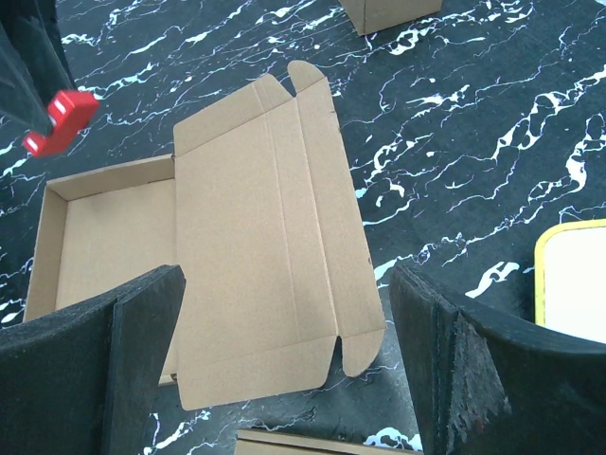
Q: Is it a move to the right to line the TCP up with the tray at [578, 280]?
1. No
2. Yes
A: 2
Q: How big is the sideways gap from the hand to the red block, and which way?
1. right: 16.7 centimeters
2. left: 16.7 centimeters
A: 2
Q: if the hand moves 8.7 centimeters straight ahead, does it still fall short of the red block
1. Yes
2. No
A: 1
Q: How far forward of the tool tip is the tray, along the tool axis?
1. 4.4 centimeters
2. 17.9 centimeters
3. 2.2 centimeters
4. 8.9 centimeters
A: 1
